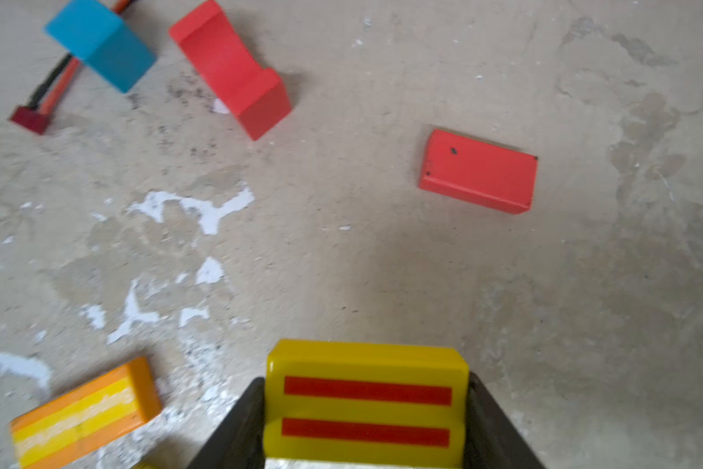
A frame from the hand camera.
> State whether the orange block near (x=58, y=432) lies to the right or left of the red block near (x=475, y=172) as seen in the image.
left
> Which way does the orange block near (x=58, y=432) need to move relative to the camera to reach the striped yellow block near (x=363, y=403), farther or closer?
closer
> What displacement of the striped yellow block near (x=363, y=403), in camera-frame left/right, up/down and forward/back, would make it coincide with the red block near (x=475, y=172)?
right 0.062 m, up 0.071 m, forward 0.082 m
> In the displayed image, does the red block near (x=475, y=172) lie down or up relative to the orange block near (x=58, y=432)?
up
